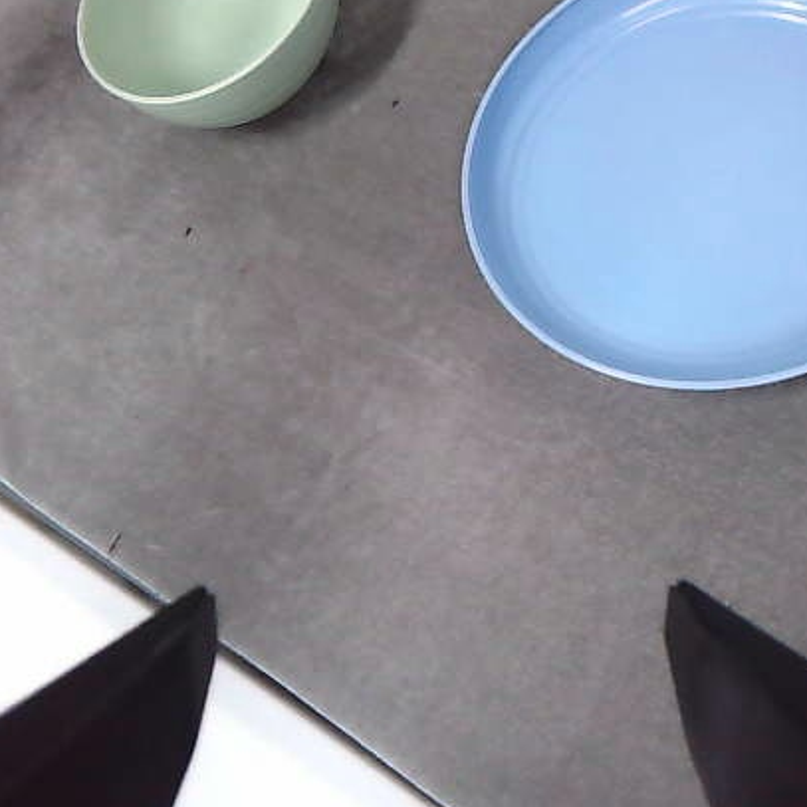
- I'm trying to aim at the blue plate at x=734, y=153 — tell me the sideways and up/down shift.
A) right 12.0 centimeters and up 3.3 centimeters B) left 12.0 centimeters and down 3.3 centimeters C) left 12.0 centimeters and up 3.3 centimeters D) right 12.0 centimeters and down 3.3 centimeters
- A
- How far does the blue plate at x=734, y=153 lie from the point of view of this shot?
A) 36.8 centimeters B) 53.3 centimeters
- A
